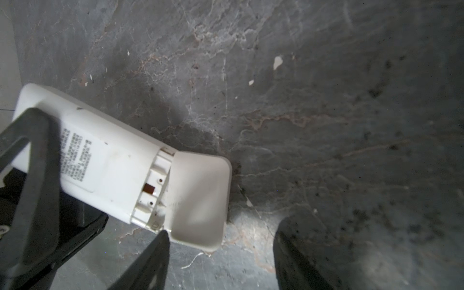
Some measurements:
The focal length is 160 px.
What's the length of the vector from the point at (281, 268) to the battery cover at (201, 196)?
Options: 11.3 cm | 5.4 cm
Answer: 5.4 cm
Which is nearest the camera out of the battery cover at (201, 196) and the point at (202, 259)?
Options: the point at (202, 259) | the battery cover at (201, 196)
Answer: the battery cover at (201, 196)
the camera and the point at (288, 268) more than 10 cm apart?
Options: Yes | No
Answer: No
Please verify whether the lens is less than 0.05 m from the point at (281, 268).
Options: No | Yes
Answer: No
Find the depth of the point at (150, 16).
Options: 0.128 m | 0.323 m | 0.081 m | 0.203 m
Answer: 0.128 m
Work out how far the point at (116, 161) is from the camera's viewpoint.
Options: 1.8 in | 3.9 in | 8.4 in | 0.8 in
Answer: 3.9 in
